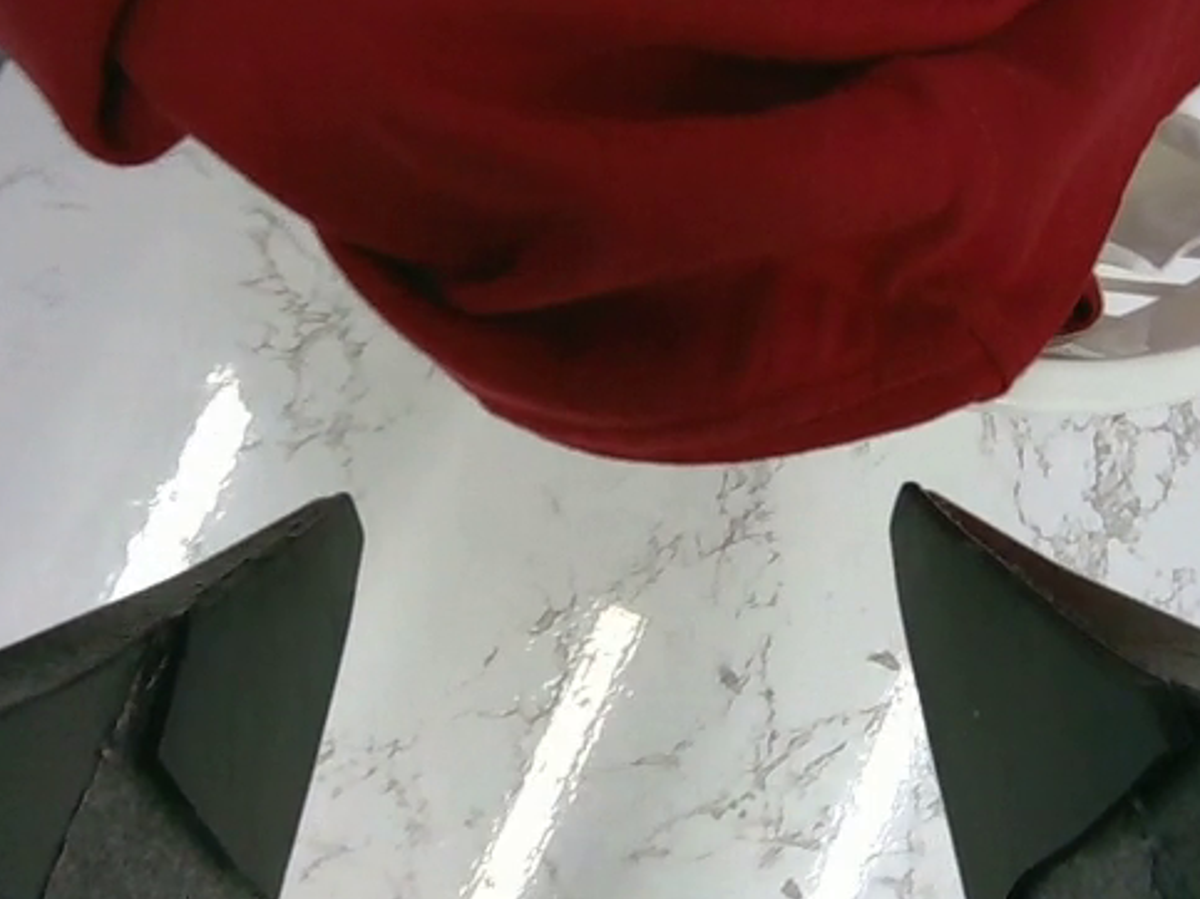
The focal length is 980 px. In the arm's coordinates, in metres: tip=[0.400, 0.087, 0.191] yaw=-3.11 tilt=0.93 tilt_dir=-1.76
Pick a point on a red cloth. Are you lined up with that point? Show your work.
Red cloth: pixel (701, 180)
Going straight down, the gripper lands at: (470, 460)
Gap right in the picture ≈ 0.010 m
Gap up in the picture ≈ 0.050 m
Picture right, in the arm's axes = (cos(yaw), sin(yaw)) = (cos(-3.11), sin(-3.11)) = (-1.000, -0.032)
Picture up, in the arm's axes = (-sin(yaw), cos(yaw)) = (0.032, -1.000)
Move = gap right × picture right + gap up × picture up = 0.010 × (-1.000, -0.032) + 0.050 × (0.032, -1.000) = (-0.008, -0.050) m
Target = tip + move = (0.400, 0.087) + (-0.008, -0.050) = (0.392, 0.037) m
Distance to move = √((-0.008)² + (-0.050)²) = 0.051 m
Lined up (within 0.02 m)? 0.051 ≥ 0.02, so no
